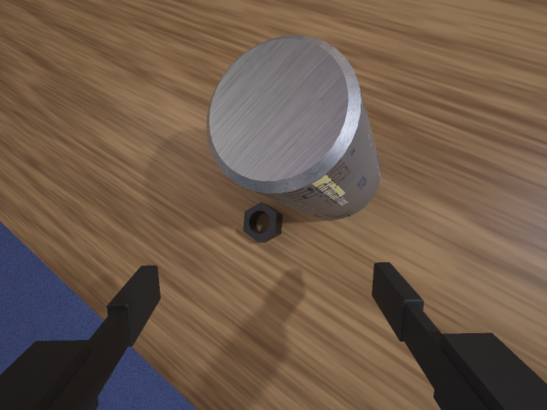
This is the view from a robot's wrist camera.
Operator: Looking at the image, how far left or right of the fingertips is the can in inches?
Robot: right 0.4 inches
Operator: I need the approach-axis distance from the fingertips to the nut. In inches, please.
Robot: 4.1 inches
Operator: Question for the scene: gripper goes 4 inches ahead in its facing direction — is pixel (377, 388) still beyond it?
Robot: nope
